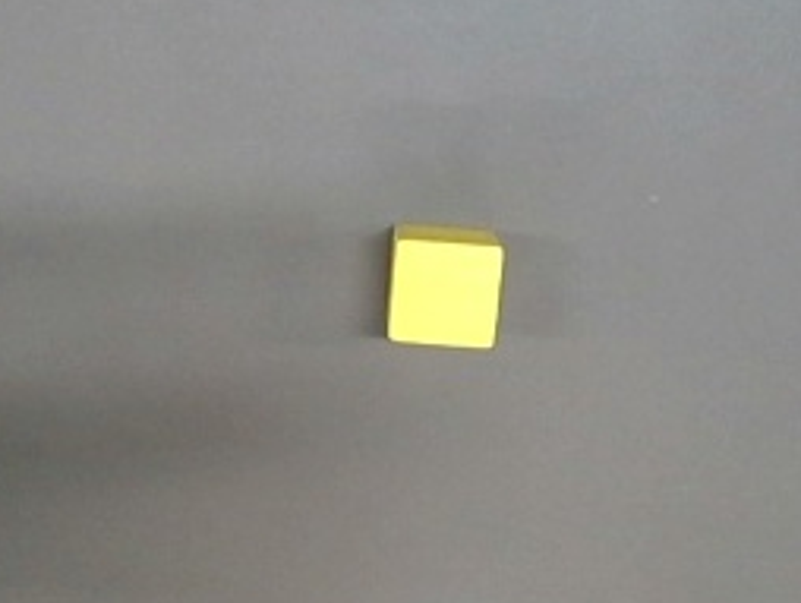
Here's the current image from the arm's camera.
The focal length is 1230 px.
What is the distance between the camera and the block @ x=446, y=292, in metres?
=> 0.56 m
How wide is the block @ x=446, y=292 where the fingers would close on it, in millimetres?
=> 54 mm
